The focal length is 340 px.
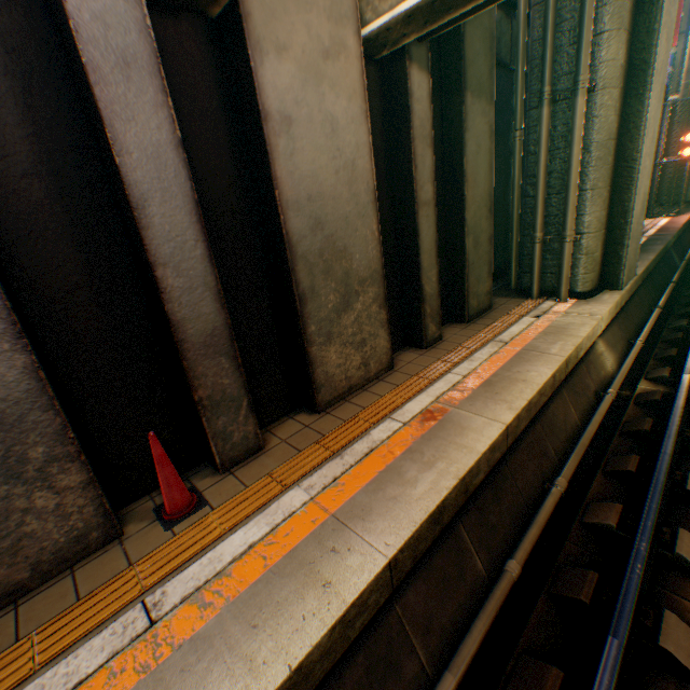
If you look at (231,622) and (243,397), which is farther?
(243,397)

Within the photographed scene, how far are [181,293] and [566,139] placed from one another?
744 cm

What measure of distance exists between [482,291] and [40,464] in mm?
6992

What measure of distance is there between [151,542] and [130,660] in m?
0.89

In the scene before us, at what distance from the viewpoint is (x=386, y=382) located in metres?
4.97

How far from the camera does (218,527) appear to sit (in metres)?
2.94

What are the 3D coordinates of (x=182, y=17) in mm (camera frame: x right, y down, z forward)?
(-1409, -2842, 2996)

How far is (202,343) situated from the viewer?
10.5ft

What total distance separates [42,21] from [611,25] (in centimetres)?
780

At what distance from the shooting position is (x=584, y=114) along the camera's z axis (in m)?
6.20

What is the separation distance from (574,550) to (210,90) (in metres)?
5.83

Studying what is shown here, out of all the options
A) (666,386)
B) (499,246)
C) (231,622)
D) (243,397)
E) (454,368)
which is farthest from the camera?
(499,246)

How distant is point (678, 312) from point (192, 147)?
11363 mm

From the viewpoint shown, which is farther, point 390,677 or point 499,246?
point 499,246

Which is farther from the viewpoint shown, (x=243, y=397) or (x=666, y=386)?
(x=666, y=386)

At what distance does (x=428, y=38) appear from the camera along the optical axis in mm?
4418

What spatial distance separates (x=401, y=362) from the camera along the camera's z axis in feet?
18.1

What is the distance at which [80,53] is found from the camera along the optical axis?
233 centimetres

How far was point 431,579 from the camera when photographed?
2934 mm

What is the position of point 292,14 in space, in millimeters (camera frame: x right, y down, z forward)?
(-501, -3165, 3305)

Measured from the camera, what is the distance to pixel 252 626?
7.20ft

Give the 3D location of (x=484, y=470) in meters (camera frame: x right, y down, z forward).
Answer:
(1.42, 1.27, 3.50)

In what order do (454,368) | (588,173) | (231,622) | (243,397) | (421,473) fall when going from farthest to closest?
(588,173) → (454,368) → (243,397) → (421,473) → (231,622)
